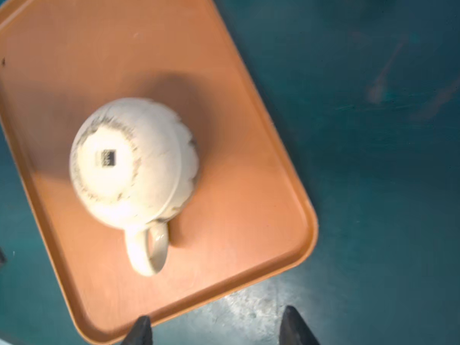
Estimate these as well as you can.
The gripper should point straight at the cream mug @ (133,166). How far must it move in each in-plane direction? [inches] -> 1.8 inches left and 0.6 inches up, roughly.
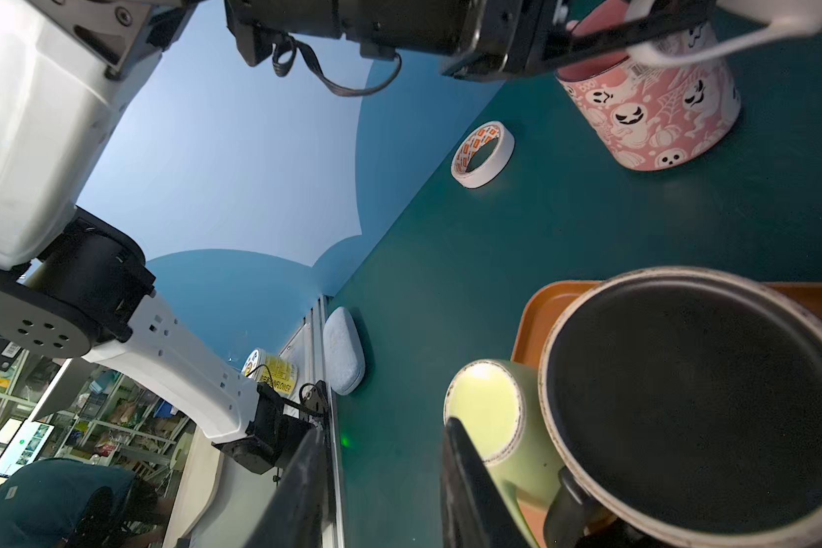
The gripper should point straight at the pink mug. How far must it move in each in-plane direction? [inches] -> 8.7 inches right and 2.4 inches up, roughly.
